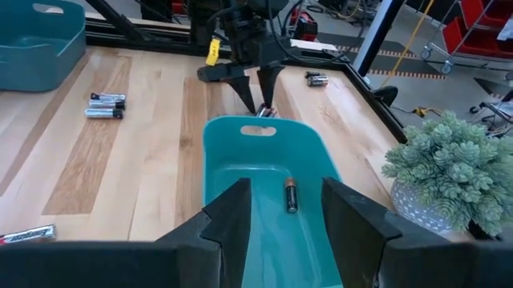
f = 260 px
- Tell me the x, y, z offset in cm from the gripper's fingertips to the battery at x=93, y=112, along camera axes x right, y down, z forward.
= (-25.7, -6.7, 27.3)
